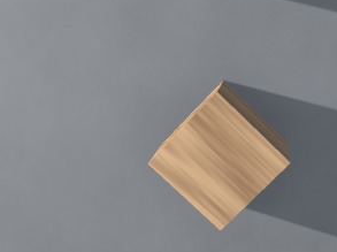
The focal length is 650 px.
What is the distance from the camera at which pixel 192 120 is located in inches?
14.38

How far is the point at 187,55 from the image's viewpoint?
0.417m

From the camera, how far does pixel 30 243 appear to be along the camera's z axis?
1.494ft

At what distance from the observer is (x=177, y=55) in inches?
16.44
